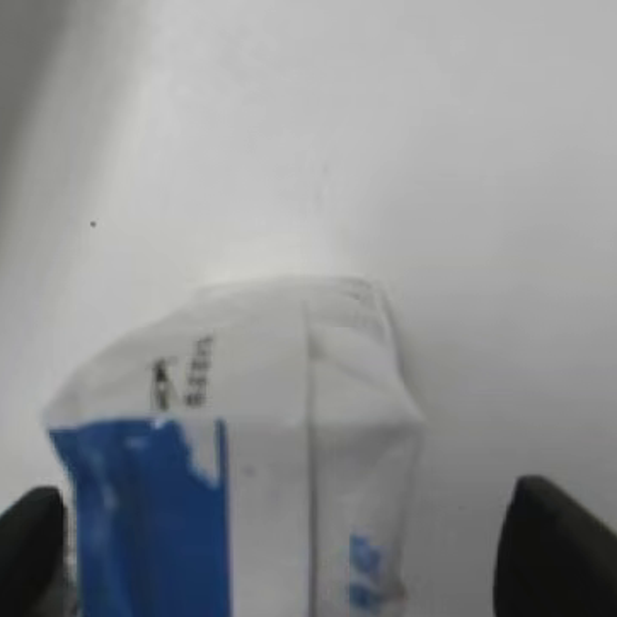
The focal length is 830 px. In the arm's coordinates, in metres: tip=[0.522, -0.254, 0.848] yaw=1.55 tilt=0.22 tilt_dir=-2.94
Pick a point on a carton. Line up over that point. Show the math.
Carton: at (246, 565)
Where the gripper would land: (290, 553)
Offset right in the image ≈ -0.003 m
Offset up in the image ≈ 0.015 m
Image right, in the arm's axes = (cos(yaw), sin(yaw)) = (cos(1.55), sin(1.55)) = (0.021, 1.000)
Image up, in the arm's axes = (-sin(yaw), cos(yaw)) = (-1.000, 0.021)
Move = offset right × image right + offset up × image up = -0.003 × (0.021, 1.000) + 0.015 × (-1.000, 0.021) = (-0.015, -0.003) m
Target = tip + move = (0.522, -0.254) + (-0.015, -0.003) = (0.507, -0.257) m
Distance to move = √((-0.015)² + (-0.003)²) = 0.015 m
Lined up to begin with (within 0.02 m)? 0.015 < 0.02, so yes
